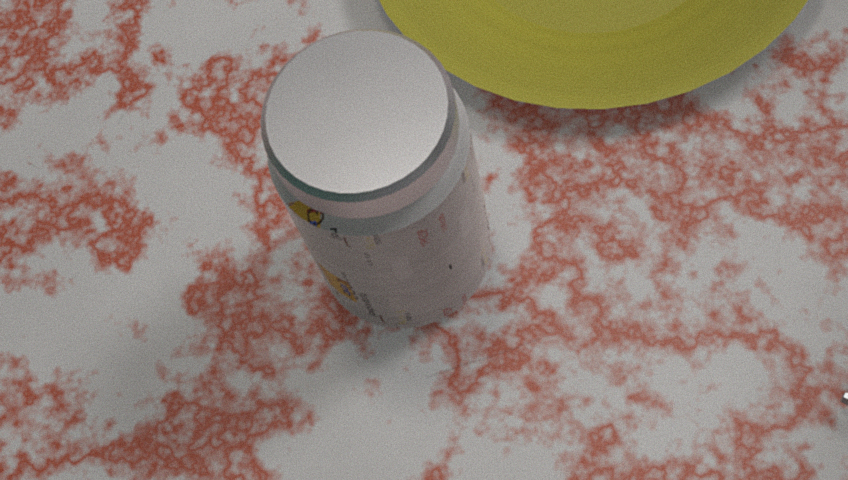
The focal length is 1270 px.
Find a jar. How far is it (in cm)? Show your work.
Pixel: (379, 175)
Endpoints: (294, 221), (470, 134)
Apparent size = √((470 - 294)² + (221 - 134)²) = 196 px
Physical size ≈ 5.9 cm
Distance = focal length · physical size / apparent size = 1270 · 5.9 / 196 = 38.2 cm
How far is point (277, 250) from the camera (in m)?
0.475
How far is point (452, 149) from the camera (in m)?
0.371
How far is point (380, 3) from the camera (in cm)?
51.3
